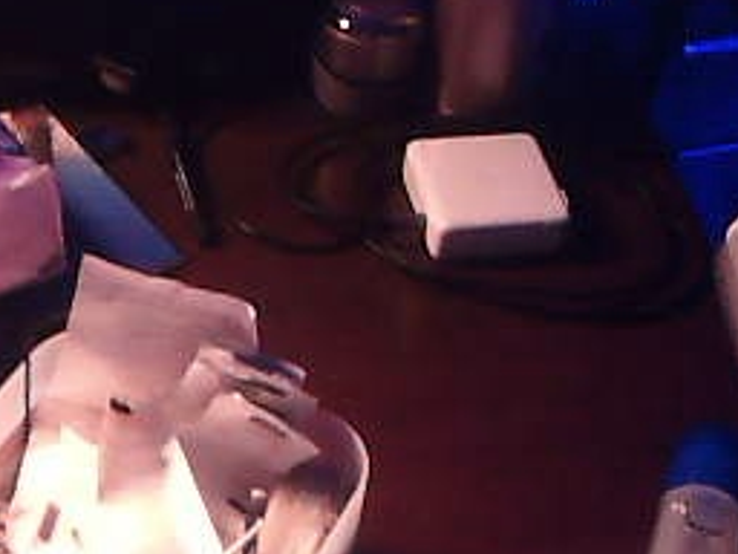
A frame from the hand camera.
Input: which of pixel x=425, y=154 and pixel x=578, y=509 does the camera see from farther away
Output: pixel x=425, y=154
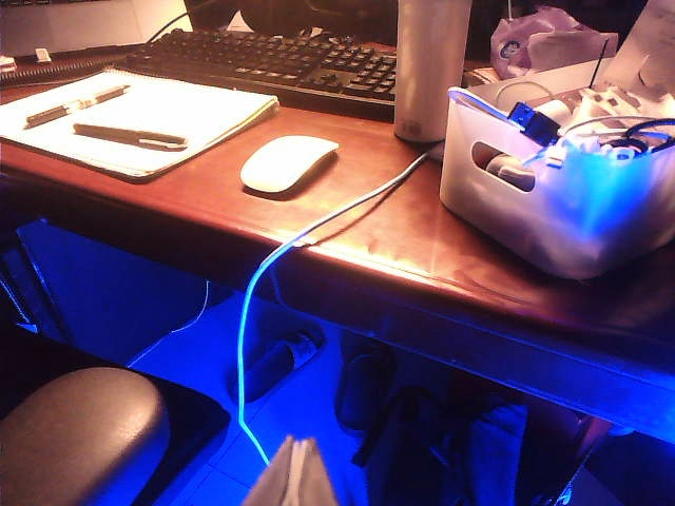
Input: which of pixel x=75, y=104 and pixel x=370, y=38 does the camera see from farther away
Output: pixel x=370, y=38
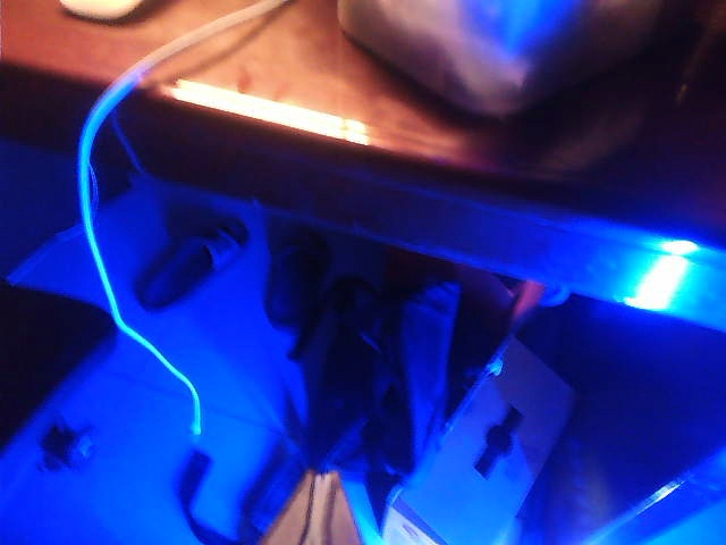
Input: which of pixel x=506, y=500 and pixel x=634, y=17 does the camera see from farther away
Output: pixel x=506, y=500
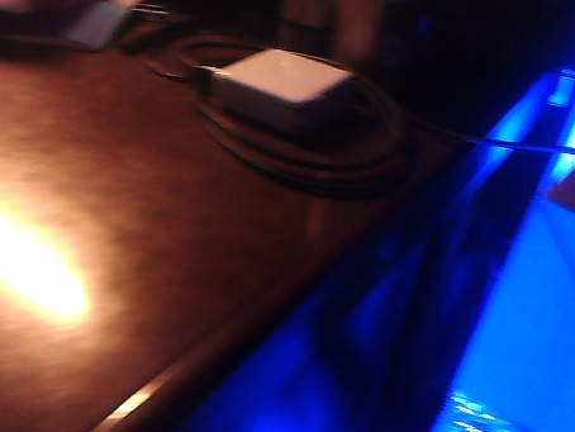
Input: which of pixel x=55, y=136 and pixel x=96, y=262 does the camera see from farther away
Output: pixel x=55, y=136
